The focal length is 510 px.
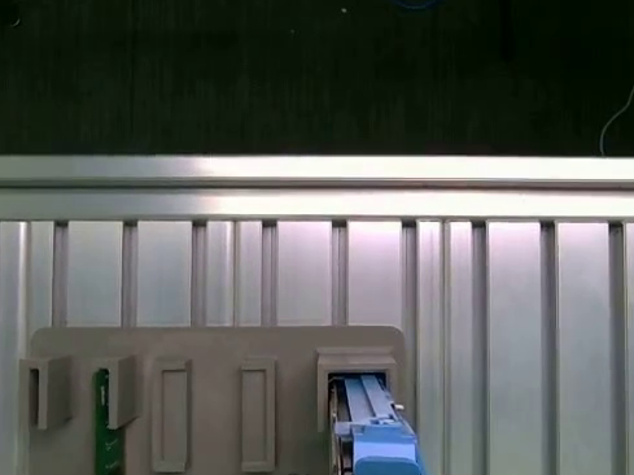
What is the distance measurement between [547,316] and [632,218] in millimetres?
75

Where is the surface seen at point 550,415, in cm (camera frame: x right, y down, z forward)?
(13.4, 10.2, 28.0)

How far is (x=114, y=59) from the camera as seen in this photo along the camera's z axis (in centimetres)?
116.3

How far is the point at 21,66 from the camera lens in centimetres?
117.1

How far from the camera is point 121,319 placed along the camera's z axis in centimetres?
29.0

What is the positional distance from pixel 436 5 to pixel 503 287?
40.42 inches

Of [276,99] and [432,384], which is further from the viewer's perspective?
[276,99]

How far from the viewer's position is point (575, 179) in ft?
0.948

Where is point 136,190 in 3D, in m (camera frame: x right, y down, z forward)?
(-0.102, -0.026, 0.297)

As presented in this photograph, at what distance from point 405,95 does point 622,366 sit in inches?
36.66

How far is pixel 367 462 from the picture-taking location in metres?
0.127

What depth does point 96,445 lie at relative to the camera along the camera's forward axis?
0.252m

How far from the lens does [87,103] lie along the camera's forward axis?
115.7 cm

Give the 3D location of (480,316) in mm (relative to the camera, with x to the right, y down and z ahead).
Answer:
(93, 45, 286)

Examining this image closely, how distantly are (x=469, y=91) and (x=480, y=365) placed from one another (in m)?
0.960

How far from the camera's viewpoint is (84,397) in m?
0.280

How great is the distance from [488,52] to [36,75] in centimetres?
98.9

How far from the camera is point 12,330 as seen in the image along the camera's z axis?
0.292 m

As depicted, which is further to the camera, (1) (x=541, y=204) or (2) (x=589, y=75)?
(2) (x=589, y=75)

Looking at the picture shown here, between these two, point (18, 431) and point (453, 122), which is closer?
point (18, 431)

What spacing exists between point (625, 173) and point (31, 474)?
0.374 m
